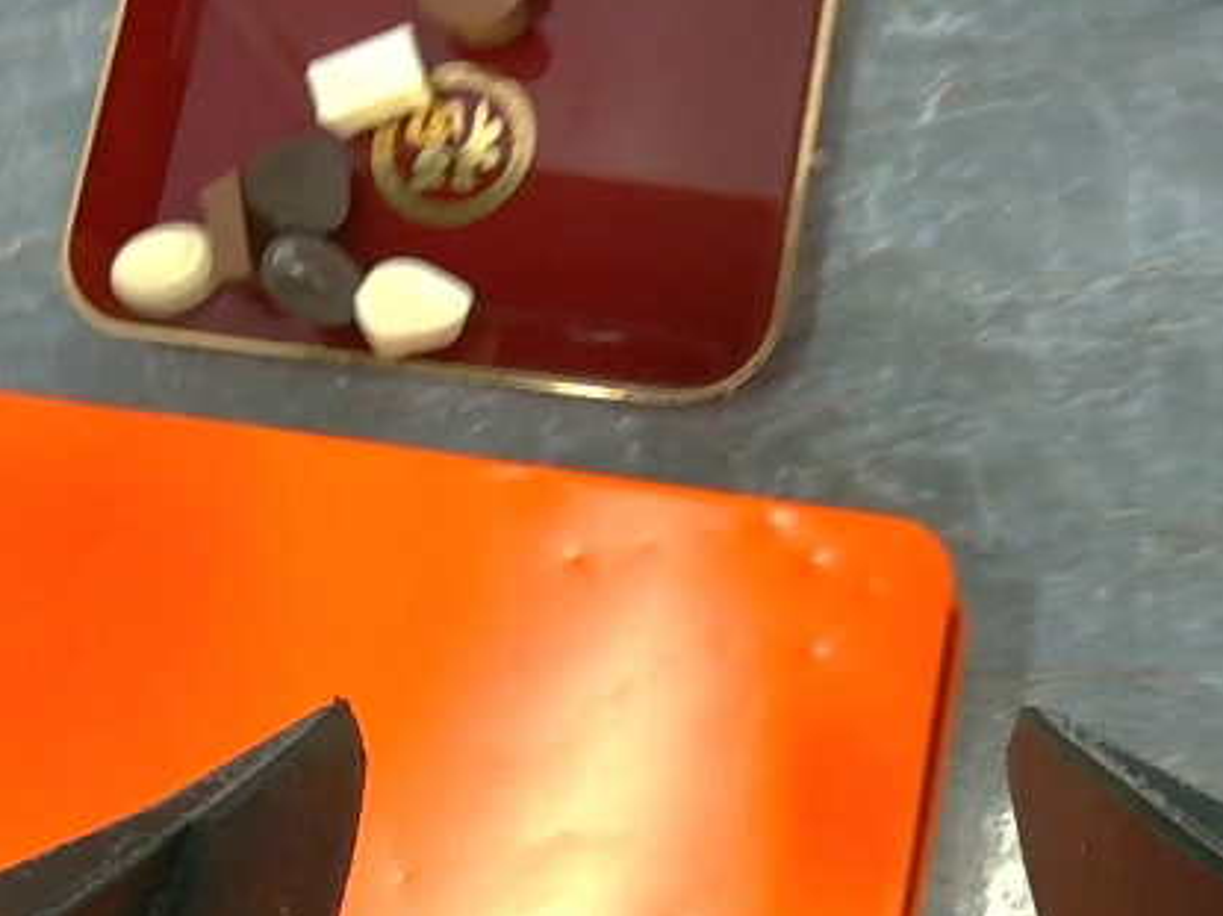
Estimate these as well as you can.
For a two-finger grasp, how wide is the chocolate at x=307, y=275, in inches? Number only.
1.2
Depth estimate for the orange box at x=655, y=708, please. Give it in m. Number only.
0.278
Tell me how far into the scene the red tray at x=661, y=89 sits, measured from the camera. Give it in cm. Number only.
37.2
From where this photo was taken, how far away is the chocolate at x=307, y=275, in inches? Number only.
14.2
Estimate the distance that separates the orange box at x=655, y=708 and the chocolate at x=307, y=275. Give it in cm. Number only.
18.9
